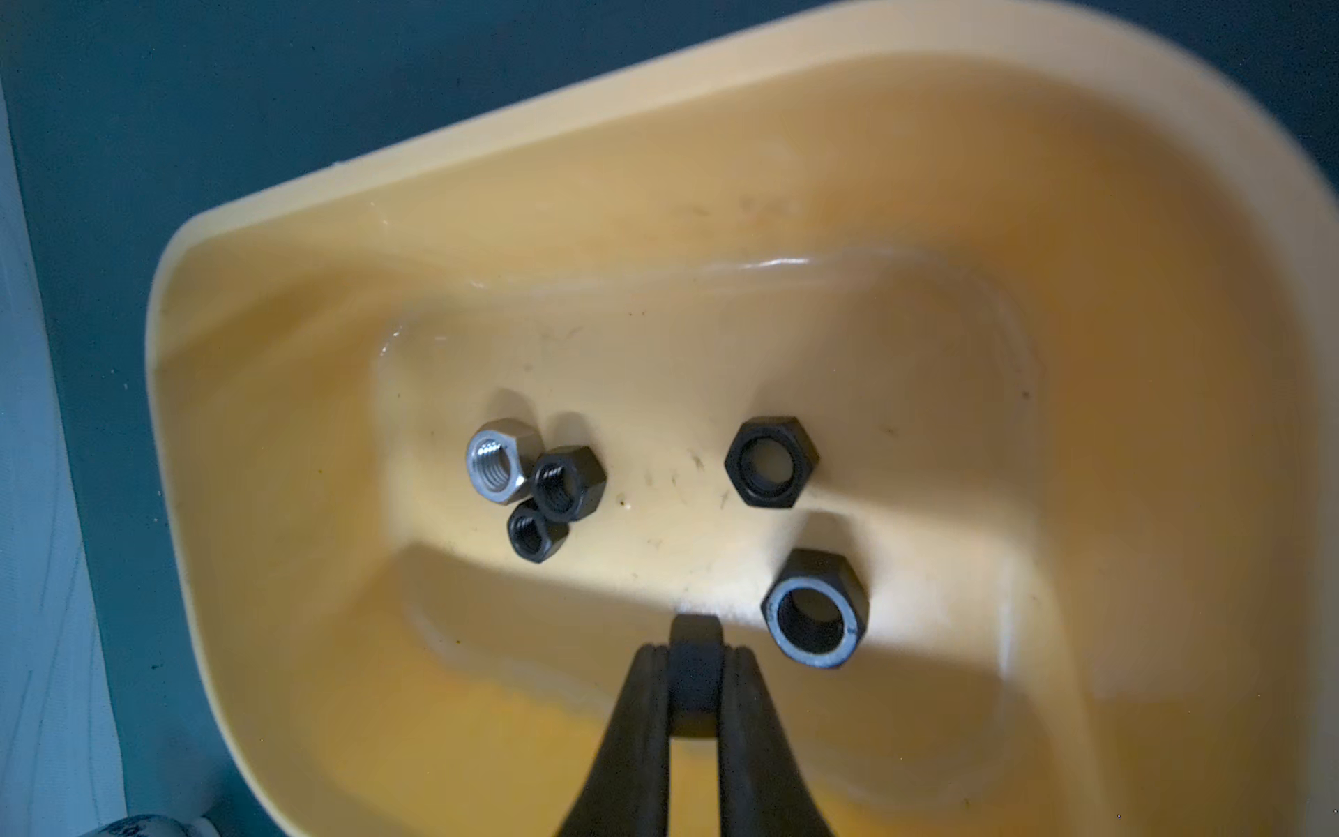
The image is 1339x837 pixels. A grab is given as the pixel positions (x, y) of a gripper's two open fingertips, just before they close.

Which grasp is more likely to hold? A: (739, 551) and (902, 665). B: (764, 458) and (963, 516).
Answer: A

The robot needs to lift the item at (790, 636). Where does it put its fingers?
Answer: [[735, 561], [913, 647]]

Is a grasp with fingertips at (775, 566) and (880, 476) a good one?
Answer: No

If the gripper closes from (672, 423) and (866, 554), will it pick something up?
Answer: No

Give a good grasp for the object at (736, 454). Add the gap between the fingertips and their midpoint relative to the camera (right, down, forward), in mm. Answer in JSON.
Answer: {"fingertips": [[725, 499], [827, 411]], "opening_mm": 36, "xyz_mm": [25, 12, 125]}

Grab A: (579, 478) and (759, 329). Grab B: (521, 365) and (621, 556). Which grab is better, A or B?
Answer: B

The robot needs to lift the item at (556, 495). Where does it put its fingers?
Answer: [[486, 532], [618, 412]]

